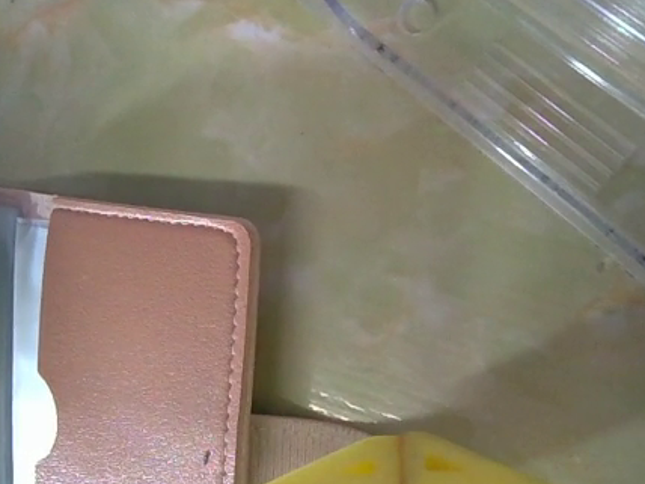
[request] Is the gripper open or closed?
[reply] The yellow fingers at the bottom edge appear to be touching, so it looks closed.
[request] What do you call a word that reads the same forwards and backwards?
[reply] It is called a palindrome.
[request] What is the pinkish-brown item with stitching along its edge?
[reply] It looks like a leather-style wallet or card holder.
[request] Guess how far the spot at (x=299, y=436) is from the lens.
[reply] In camera coordinates, the spot at (x=299, y=436) has a depth of 0.127 m.
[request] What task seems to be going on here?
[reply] The gripper seems to be positioned over a table with a few items on it, but the exact task isn't clear.
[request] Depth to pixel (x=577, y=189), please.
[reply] The photo places pixel (x=577, y=189) at a depth of 0.098 m.
